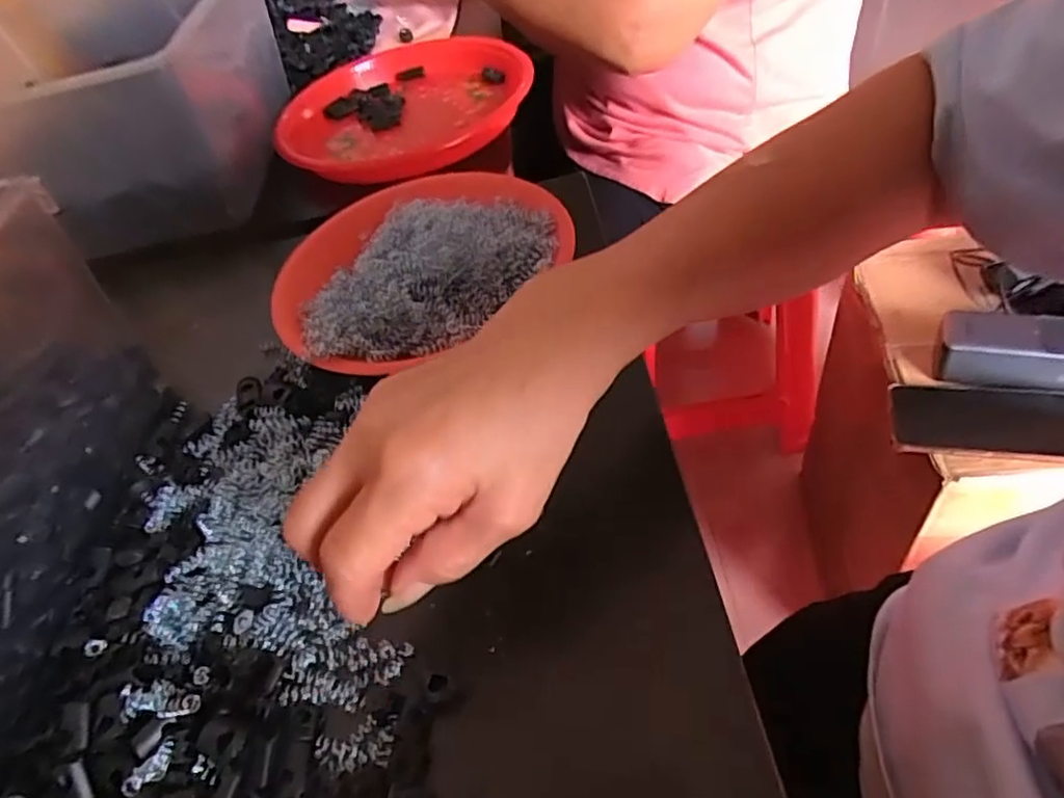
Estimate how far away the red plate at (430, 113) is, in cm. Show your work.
Opposite edges: (275, 148), (533, 77)
True size ~ 24.9 cm
Apparent size = sqrt((533 - 275)**2 + (148 - 77)**2) = 268 px
Focal length ~ 650 px
Depth = focal length * true size / apparent size = 650 * 24.9 / 268 = 60.4 cm
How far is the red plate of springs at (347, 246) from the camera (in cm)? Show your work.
Opposite edges: (286, 348), (533, 183)
True size ~ 19.6 cm
Apparent size = sqrt((533 - 286)**2 + (348 - 183)**2) = 297 px
Depth = focal length * true size / apparent size = 650 * 19.6 / 297 = 42.9 cm
